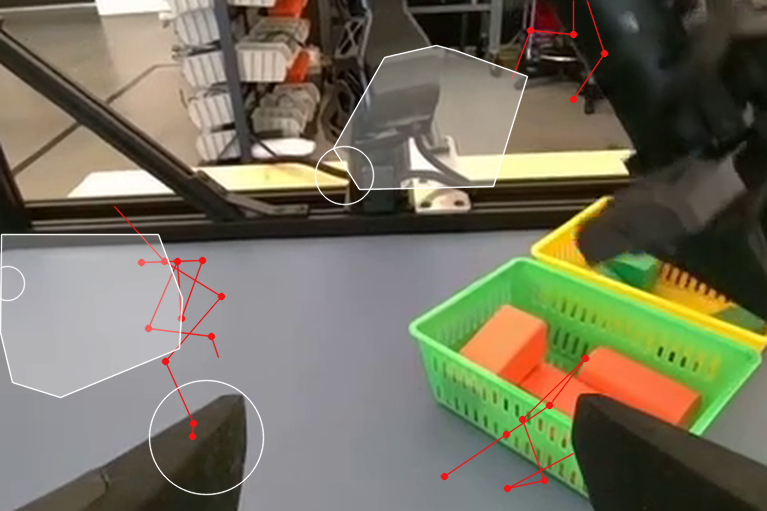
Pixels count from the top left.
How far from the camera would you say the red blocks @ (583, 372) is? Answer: Roughly 33.4cm.
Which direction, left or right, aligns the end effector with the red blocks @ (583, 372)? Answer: Right.
